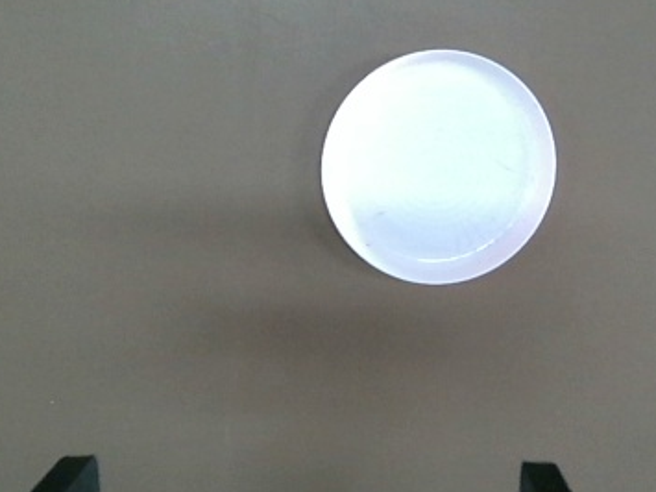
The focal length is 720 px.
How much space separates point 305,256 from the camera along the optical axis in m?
0.590

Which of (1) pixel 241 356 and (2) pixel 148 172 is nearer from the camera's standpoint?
(2) pixel 148 172

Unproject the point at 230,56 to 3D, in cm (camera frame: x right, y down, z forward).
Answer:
(-7.5, -14.6, 55.0)

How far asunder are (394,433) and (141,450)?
21.9cm

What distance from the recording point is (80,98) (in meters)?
0.557

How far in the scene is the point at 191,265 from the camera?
0.591 m

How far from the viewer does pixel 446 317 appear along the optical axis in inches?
23.77

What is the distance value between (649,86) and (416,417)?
1.109 feet

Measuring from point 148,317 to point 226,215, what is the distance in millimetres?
108

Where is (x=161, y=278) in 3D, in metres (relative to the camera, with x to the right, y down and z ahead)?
(-0.135, 0.026, 0.593)

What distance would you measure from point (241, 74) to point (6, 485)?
1.337 feet

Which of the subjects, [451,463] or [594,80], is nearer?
[594,80]

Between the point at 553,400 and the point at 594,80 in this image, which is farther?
the point at 553,400

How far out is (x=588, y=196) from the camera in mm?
580

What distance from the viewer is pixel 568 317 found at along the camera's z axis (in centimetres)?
60.5

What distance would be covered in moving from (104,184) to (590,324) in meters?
0.420

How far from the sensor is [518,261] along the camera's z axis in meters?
0.592

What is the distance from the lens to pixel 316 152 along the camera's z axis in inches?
22.42

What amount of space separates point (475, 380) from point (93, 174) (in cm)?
36.0

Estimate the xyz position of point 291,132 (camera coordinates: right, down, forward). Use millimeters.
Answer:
(-29, -90, 565)

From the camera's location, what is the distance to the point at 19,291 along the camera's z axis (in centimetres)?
59.4
